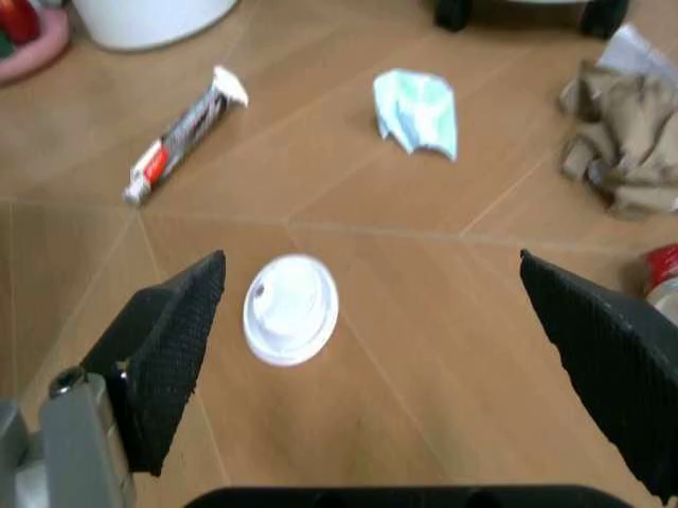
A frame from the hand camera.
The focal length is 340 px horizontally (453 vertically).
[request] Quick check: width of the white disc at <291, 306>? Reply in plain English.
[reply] A grasp on the white disc at <291, 306> requires a jaw opening of about 9.5 cm.
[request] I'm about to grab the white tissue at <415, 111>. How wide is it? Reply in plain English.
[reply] To grasp the white tissue at <415, 111>, the gripper must open about 10.9 cm.
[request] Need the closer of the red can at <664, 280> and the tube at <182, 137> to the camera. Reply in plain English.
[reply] Of the red can at <664, 280> and the tube at <182, 137>, the camera is closer to the red can.
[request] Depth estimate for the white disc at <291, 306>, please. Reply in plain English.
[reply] As far as I can tell, the white disc at <291, 306> is 33.4 cm from the camera.
